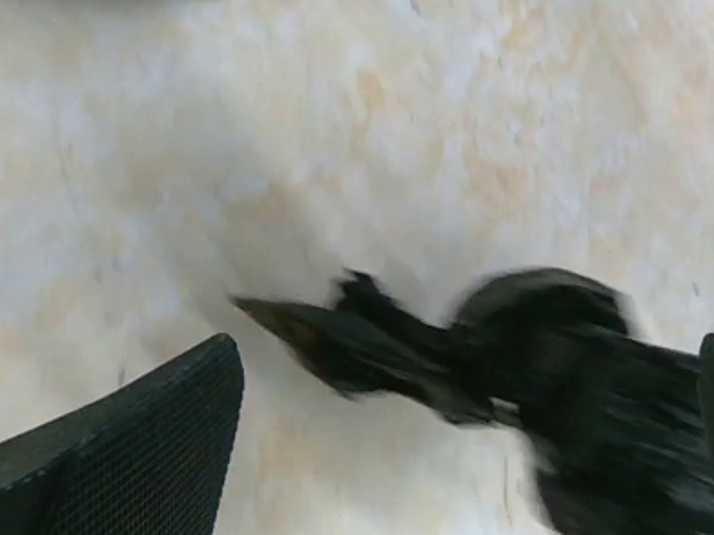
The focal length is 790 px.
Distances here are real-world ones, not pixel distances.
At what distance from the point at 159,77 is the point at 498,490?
219 mm

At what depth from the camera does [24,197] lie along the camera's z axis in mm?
268

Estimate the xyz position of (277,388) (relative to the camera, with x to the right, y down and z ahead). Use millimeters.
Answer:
(-28, 45, 299)

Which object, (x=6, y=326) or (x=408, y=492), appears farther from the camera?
(x=408, y=492)

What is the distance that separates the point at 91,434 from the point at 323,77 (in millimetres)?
263

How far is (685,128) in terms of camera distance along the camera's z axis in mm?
487

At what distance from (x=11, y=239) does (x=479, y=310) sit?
148 millimetres

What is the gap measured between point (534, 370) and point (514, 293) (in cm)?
2.8

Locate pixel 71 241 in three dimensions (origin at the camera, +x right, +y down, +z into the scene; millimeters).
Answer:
(-92, -9, 273)

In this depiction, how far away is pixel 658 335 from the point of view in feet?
1.393

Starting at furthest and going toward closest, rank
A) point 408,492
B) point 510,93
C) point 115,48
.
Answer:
point 510,93
point 408,492
point 115,48

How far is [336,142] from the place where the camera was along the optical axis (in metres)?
0.337

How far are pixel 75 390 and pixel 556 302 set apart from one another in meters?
0.153

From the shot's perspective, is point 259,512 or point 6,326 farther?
point 259,512

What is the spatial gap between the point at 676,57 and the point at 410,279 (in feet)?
0.932

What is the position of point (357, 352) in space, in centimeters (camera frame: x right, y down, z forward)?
(0.1, 2.6, 24.8)

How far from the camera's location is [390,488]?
314 mm

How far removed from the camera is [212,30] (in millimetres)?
317

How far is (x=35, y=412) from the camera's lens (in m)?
0.256

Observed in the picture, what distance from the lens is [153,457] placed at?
11.3 cm

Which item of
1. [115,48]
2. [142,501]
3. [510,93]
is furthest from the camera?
[510,93]

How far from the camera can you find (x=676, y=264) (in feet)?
1.468
